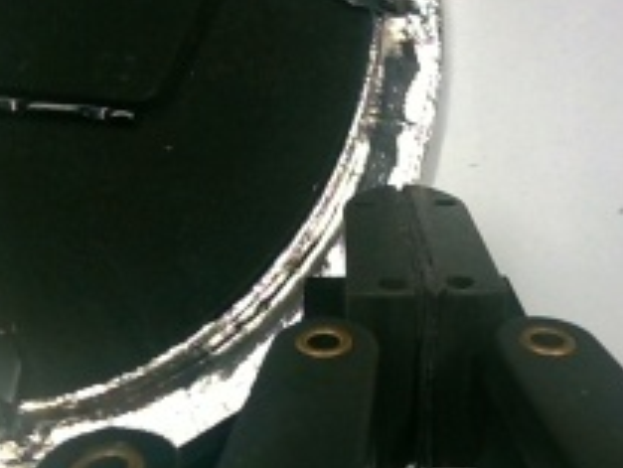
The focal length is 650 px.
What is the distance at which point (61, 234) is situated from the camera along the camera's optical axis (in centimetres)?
10.4

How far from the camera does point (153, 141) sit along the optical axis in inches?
4.28

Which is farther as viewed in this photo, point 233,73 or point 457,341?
point 233,73

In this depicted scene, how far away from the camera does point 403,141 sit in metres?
0.11

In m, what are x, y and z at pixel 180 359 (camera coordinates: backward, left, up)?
(-0.094, 0.019, -0.018)

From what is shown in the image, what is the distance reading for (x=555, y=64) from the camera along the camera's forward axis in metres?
0.13

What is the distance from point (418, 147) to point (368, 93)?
1.3cm

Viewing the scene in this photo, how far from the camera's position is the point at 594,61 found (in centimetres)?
13.1

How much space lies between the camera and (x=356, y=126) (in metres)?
0.11

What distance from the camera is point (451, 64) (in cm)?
13.1

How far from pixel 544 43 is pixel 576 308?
0.06 metres

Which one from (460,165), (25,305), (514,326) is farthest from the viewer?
(460,165)

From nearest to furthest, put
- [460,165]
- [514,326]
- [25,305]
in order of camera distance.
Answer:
[514,326] < [25,305] < [460,165]

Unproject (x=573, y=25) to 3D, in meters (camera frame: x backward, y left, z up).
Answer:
(-0.135, -0.056, 0.044)

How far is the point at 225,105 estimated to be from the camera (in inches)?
4.34

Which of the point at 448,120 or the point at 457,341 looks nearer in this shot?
the point at 457,341

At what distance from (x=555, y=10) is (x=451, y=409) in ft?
0.32

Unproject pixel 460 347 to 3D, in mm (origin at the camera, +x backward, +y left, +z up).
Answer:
(-76, -18, -14)

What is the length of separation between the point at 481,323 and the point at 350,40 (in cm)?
6.0

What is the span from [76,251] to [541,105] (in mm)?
90

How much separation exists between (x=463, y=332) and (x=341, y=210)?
1.29 inches

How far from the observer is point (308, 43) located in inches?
4.50
